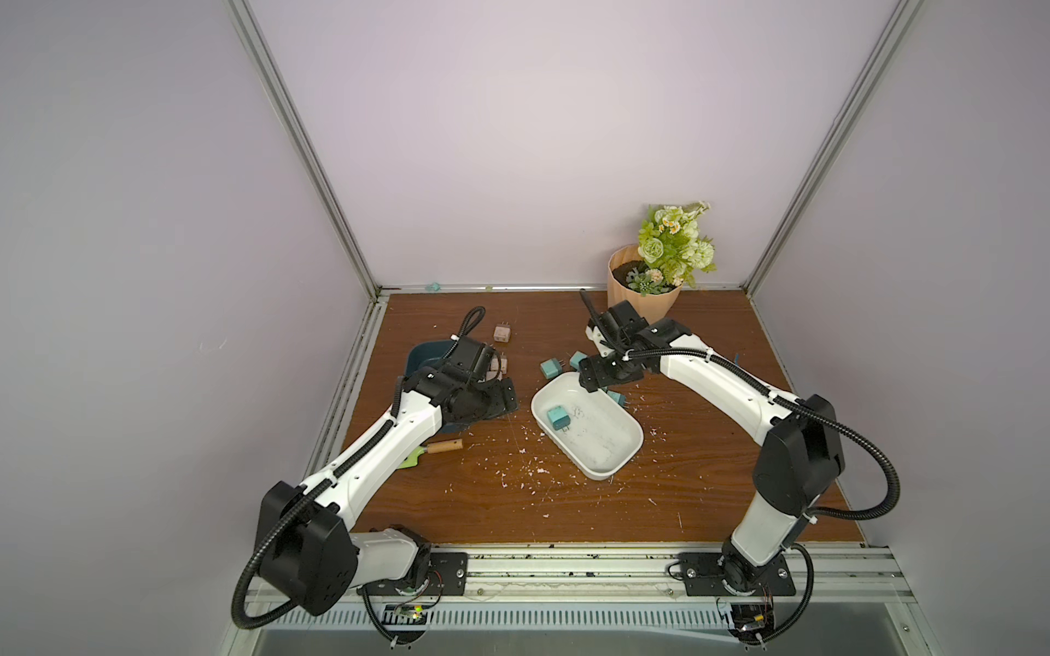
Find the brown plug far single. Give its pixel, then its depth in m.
(501, 332), 1.100 m
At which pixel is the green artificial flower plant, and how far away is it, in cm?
(672, 250), 93.4 cm
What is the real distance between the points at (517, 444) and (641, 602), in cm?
38.3
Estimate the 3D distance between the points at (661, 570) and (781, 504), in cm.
37.4
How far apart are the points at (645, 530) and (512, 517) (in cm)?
27.2
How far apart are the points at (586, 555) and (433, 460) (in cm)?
38.0
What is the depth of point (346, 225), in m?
1.072
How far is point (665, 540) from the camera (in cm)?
78.6
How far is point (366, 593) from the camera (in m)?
0.715
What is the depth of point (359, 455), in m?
0.467
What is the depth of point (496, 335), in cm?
109.9
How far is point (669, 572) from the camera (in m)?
0.751
